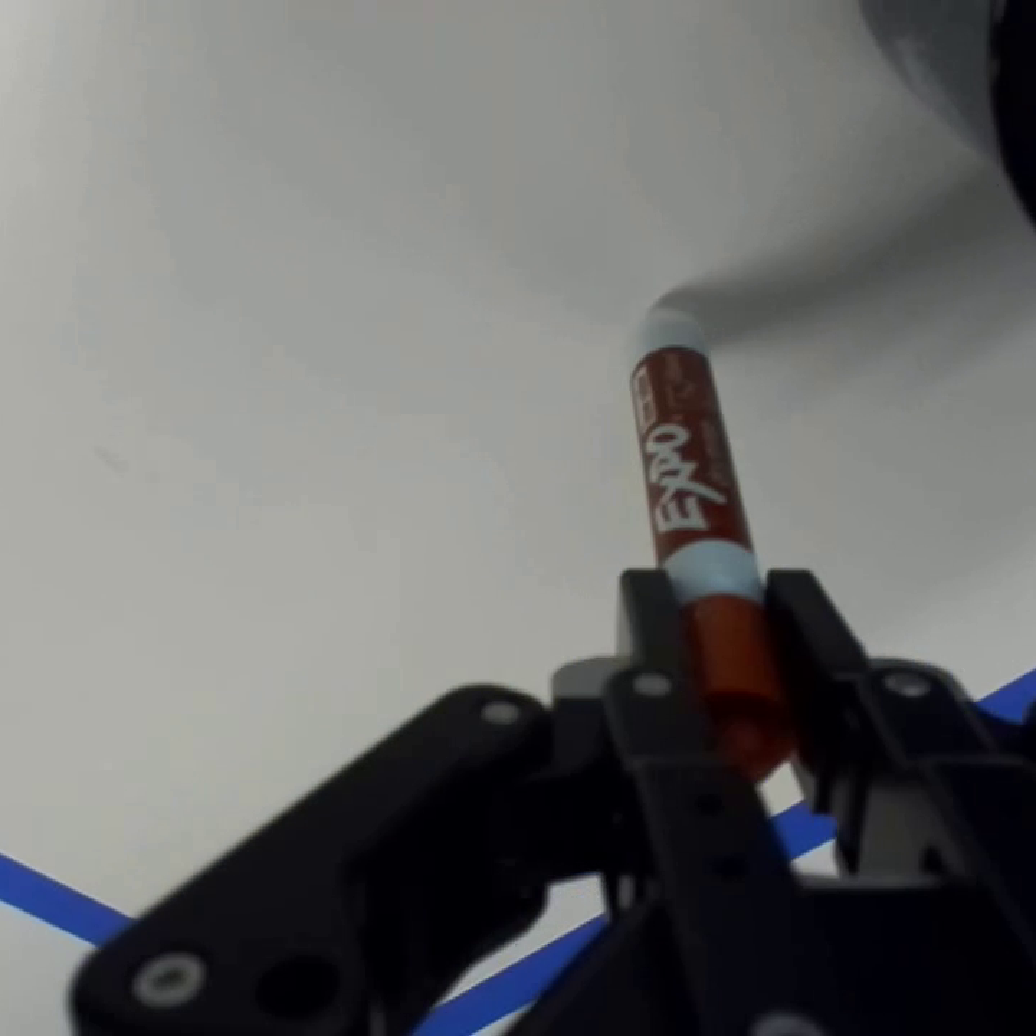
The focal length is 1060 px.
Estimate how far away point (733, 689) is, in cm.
14.5
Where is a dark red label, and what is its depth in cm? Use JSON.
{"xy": [697, 512], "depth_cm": 17.9}
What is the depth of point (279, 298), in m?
0.243
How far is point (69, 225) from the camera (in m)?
0.232
